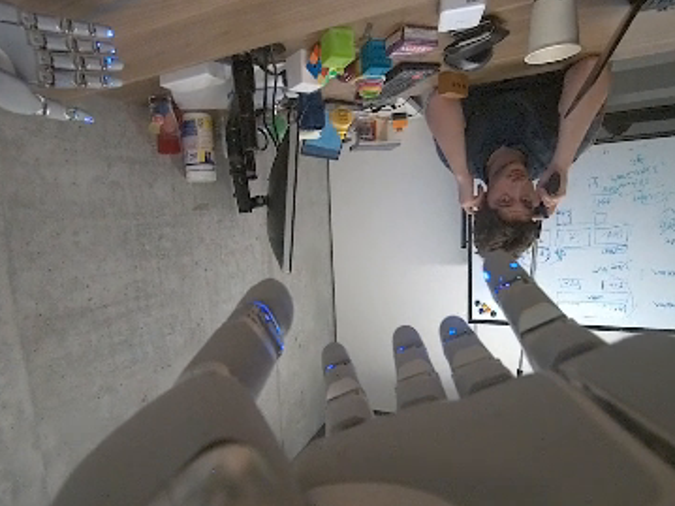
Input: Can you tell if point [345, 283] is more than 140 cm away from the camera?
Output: Yes.
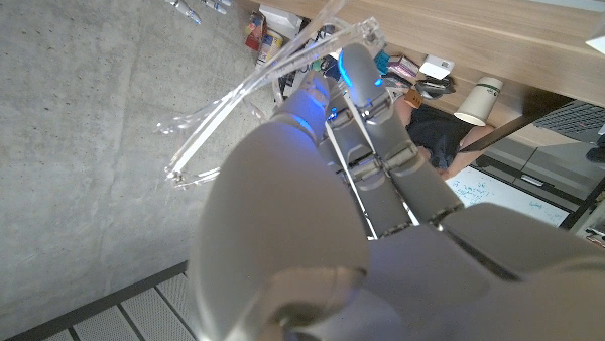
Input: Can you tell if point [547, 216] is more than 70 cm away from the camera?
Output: Yes.
